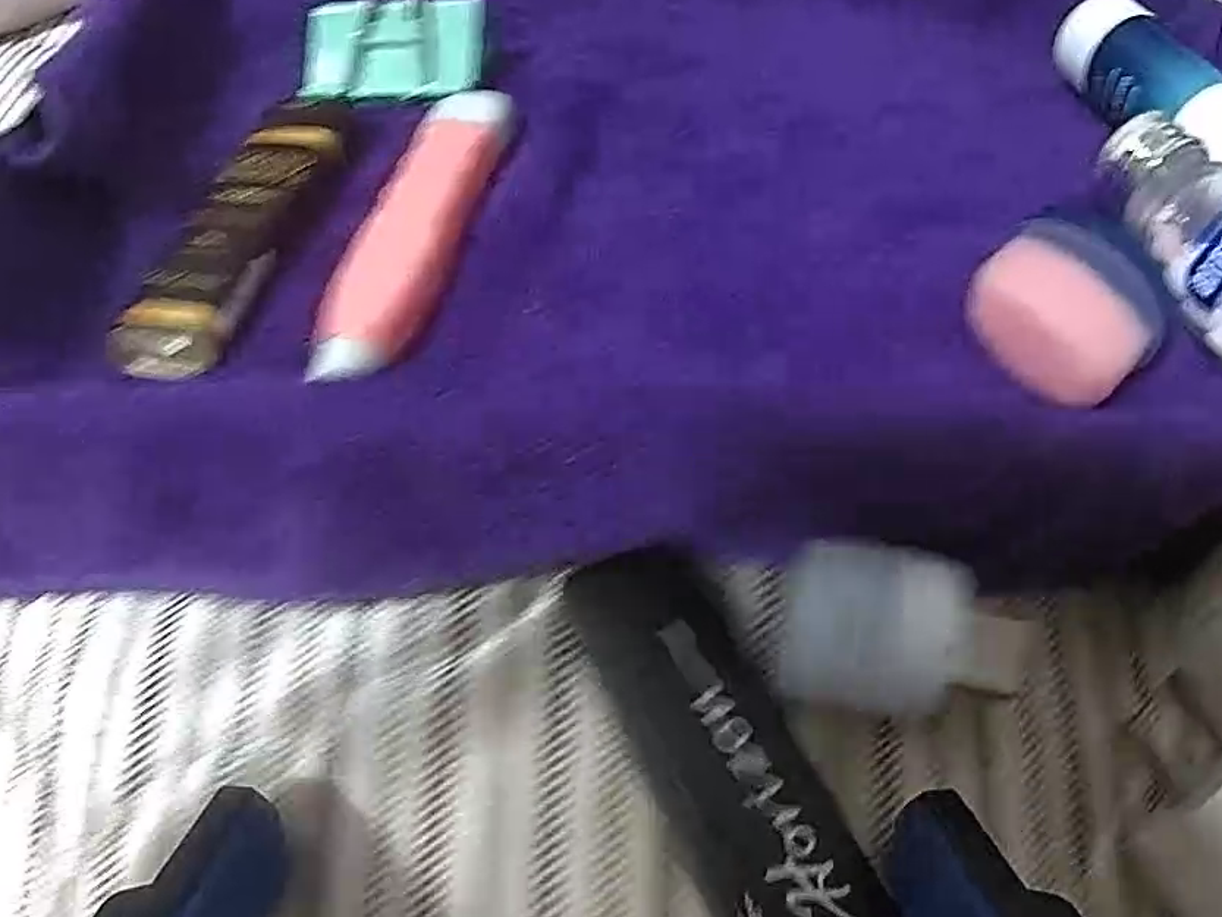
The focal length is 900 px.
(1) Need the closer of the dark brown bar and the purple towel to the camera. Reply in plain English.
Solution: Pretty sure it's the purple towel.
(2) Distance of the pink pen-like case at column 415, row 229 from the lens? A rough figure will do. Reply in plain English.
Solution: Looks like 15 cm.
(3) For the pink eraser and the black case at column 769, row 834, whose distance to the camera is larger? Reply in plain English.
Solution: the pink eraser
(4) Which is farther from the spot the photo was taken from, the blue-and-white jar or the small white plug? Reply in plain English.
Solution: It's the blue-and-white jar.
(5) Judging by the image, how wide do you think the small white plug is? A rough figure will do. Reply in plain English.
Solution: roughly 2 cm
